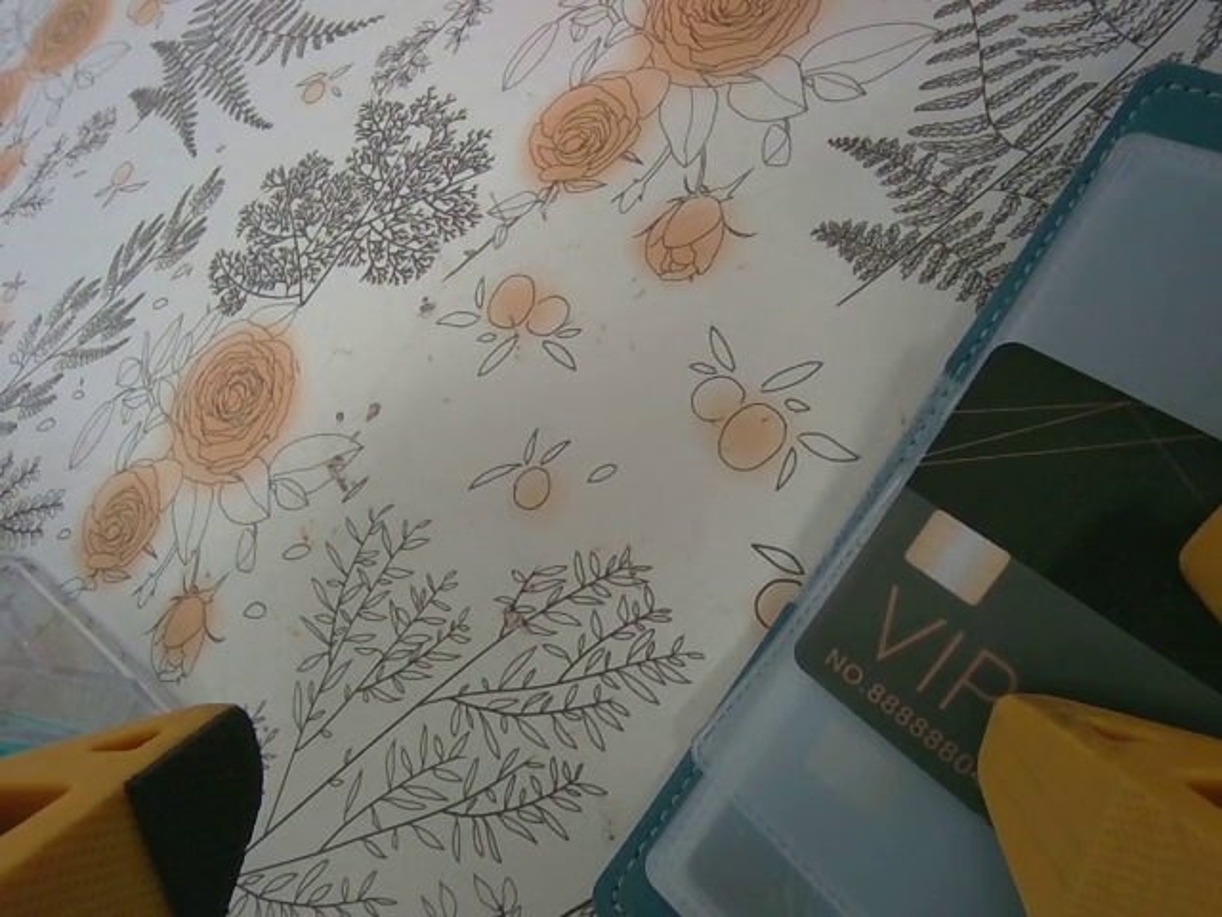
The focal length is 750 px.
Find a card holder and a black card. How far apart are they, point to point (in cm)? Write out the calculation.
Card holder: pixel (791, 812), depth ~ 10.9 cm
Black card: pixel (1041, 524), depth ~ 10.0 cm
Gap across the image ~ 5.3 cm
Depth gap = 10.9 - 10.0 = 0.9 cm
Total distance = sqrt(gap across the image**2 + depth gap**2) = sqrt(5.3**2 + 0.9**2) = 5.4 cm
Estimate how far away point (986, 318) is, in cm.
12.1
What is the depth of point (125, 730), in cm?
8.4
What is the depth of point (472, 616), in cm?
14.3
